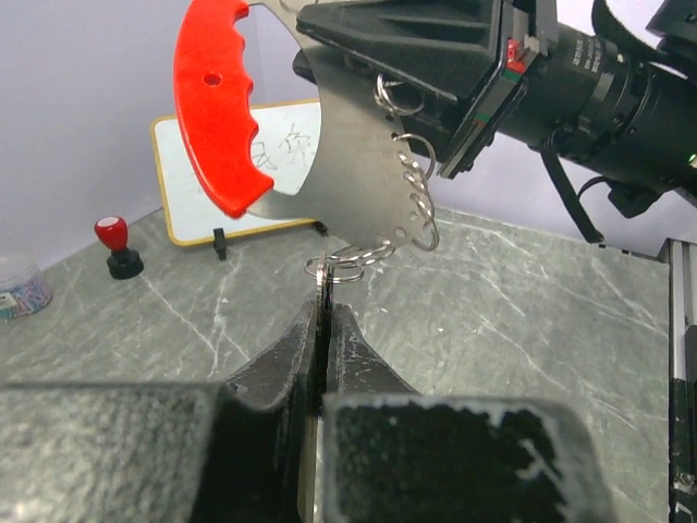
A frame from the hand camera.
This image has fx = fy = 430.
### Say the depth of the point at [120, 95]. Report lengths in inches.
23.8 inches

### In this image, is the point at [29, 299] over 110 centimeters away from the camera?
no

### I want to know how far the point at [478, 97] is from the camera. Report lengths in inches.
7.0 inches

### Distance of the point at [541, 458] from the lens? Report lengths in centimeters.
3.1 centimeters

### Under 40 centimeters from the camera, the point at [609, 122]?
yes

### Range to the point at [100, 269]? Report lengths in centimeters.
56.1 centimeters

